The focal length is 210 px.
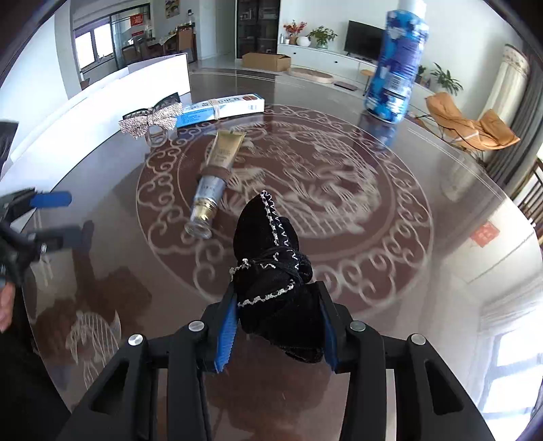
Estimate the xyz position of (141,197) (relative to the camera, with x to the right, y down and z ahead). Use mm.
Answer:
(-143, -38, 188)

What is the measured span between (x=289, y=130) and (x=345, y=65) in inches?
103.99

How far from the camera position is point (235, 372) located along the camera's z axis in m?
0.11

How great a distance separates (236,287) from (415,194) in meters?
0.24

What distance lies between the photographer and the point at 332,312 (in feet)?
0.27

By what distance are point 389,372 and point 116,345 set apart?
0.666 feet

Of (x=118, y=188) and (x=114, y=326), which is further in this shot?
(x=118, y=188)

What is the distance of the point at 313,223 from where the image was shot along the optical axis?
0.18 m

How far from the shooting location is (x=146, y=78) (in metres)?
0.26

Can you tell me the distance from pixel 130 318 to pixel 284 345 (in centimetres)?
12.0

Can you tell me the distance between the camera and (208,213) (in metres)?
0.16

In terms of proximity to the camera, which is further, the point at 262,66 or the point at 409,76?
the point at 262,66

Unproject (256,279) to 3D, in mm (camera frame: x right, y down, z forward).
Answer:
(-9, 23, 103)

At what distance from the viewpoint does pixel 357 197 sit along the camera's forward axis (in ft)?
0.66

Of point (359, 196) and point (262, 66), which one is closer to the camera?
point (359, 196)

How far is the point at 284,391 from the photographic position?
10.6 cm

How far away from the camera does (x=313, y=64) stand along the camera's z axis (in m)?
2.07

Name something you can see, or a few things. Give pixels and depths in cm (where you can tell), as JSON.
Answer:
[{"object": "blue camo-print bottle", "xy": [395, 64]}, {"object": "silver sequin bow", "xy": [151, 119], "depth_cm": 19.8}, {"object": "blue-and-white box", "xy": [221, 107], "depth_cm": 26.2}, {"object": "white board", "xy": [102, 102]}, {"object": "black velvet pouch", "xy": [272, 271], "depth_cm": 10.3}, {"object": "table", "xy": [441, 271], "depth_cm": 15.7}]
